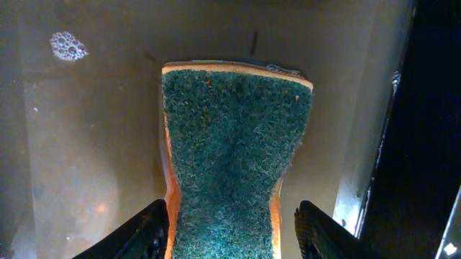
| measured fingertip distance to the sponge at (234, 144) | 0.031 metres. |
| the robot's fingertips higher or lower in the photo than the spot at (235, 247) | Higher. |
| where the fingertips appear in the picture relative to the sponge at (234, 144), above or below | Below. |
